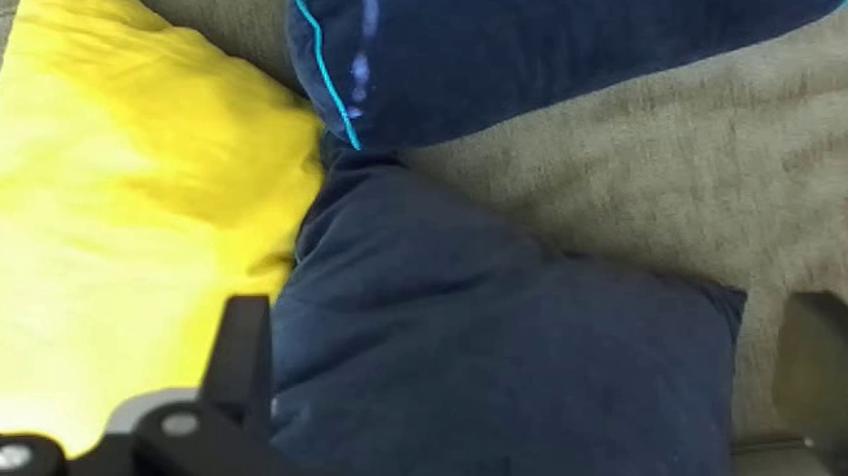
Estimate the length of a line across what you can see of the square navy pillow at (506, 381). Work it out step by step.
Physical size ≈ 35.9 cm
Edges: (282, 294), (727, 467)
Apparent size = √((727 − 282)² + (467 − 294)²) = 477 px
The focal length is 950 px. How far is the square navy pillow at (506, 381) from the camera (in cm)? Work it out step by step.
Distance from the camera = focal length × physical size / apparent size = 950 × 35.9 / 477 = 71.5 cm
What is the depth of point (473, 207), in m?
0.774
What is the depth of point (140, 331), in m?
0.745
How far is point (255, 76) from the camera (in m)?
0.799
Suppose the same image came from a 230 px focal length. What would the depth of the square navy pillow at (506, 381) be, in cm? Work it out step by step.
Distance from the camera = focal length × physical size / apparent size = 230 × 35.9 / 477 = 17.3 cm
